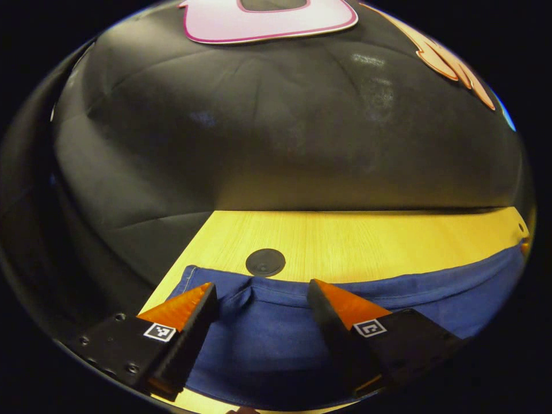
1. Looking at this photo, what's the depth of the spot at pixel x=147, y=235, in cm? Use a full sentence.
Looking through the camera, the spot at pixel x=147, y=235 is about 32.6 cm away.
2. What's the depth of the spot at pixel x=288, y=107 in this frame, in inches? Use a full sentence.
The camera is separated from the spot at pixel x=288, y=107 by 8.0 in.
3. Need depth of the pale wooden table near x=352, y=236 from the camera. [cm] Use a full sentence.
In this image, the depth of the pale wooden table near x=352, y=236 is roughly 24.9 cm.
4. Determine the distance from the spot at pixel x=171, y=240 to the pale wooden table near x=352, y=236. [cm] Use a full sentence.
The distance from the spot at pixel x=171, y=240 to the pale wooden table near x=352, y=236 is 34.6 cm.
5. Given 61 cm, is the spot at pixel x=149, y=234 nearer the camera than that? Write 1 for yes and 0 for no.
1
